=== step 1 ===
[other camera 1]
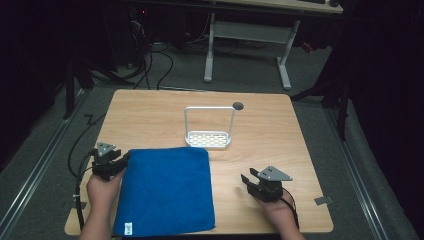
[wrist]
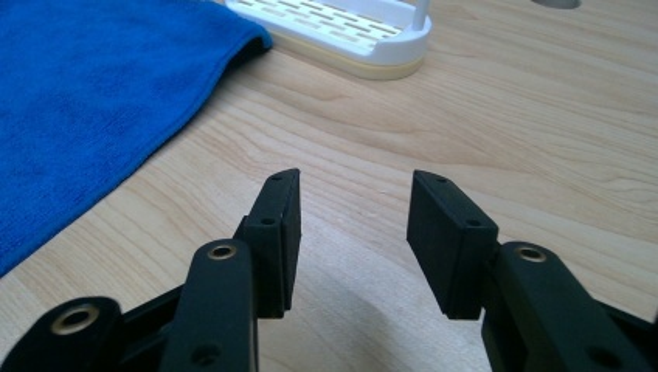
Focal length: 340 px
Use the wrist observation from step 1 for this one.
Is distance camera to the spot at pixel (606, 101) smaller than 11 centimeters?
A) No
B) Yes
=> A
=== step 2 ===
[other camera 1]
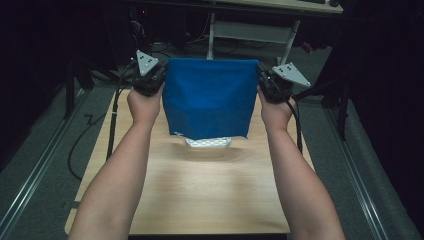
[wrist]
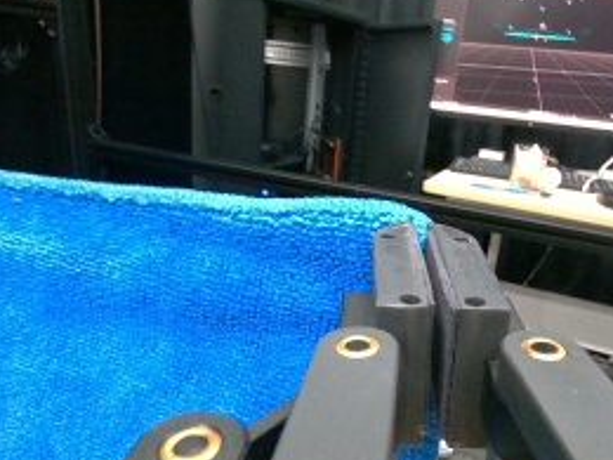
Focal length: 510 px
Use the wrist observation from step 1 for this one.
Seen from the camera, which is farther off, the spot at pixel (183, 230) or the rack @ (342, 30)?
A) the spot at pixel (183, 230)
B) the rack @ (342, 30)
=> B
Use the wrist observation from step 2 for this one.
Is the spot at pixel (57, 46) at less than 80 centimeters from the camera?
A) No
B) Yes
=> A
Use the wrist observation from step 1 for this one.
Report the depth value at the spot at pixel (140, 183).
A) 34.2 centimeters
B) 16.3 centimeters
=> B
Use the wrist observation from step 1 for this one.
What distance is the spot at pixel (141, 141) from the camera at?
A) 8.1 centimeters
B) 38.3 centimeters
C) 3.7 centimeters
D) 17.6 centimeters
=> D
